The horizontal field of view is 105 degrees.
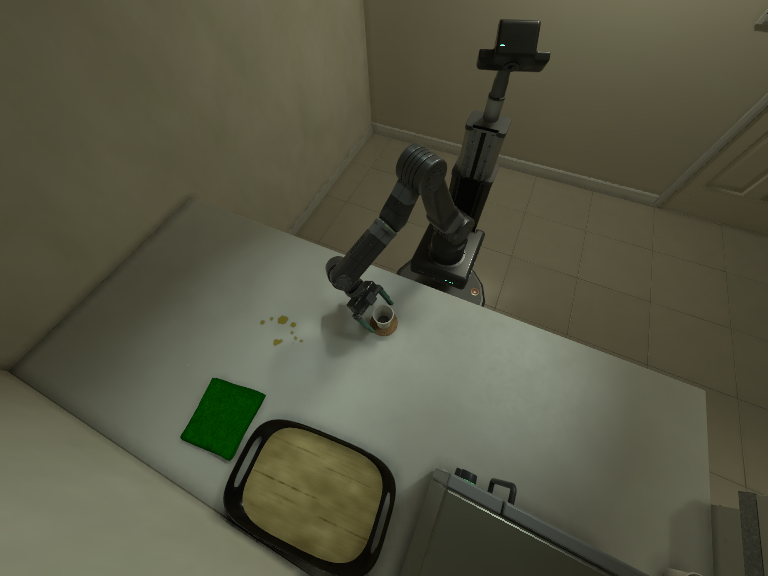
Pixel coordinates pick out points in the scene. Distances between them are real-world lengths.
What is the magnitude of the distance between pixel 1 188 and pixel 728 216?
3.878m

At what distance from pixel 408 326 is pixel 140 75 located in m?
1.315

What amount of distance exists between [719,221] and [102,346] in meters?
3.784

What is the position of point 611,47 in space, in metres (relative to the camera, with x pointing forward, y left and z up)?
(1.726, -1.323, 1.399)

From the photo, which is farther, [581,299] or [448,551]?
[581,299]

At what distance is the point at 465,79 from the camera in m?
2.183

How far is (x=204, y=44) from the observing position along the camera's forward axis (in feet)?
4.006

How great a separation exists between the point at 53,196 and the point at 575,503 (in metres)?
1.828

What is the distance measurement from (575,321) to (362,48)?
8.148 ft

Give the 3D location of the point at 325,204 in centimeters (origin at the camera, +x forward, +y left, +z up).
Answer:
(244.9, 48.3, 68.9)

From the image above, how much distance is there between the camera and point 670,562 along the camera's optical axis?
0.738 m

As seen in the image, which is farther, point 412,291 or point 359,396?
point 412,291

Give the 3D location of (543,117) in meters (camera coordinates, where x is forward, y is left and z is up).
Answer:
(2.168, -1.165, 1.245)

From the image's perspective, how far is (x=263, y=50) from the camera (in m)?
1.482

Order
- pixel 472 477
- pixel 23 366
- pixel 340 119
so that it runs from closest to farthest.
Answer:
1. pixel 472 477
2. pixel 23 366
3. pixel 340 119

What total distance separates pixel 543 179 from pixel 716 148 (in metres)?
0.988

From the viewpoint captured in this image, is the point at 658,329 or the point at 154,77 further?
the point at 658,329

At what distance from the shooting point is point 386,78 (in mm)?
2422

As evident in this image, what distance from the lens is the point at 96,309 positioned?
112.9cm

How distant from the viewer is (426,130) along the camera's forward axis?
2644mm

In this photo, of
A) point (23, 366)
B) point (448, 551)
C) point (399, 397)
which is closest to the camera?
point (448, 551)

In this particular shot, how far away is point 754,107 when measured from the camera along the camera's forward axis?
5.470 ft

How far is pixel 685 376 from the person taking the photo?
171.3cm
